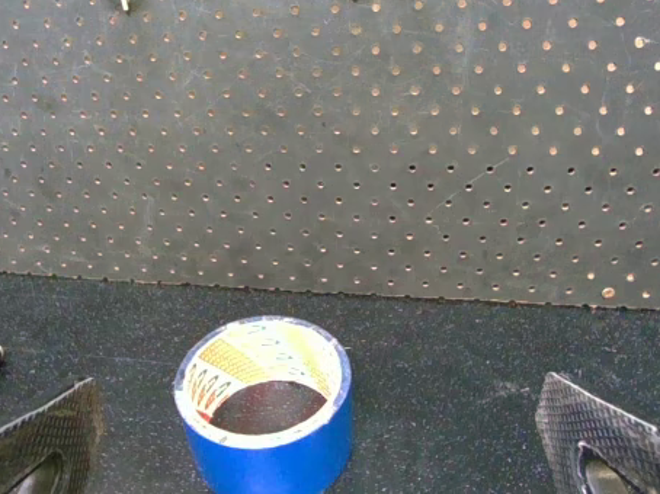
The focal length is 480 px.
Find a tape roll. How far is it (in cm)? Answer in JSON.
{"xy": [262, 382], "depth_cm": 30.4}
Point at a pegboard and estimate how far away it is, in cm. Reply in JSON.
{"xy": [492, 135], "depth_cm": 30.9}
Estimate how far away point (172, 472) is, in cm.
25.4
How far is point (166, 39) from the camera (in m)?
0.322
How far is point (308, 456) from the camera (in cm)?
22.1
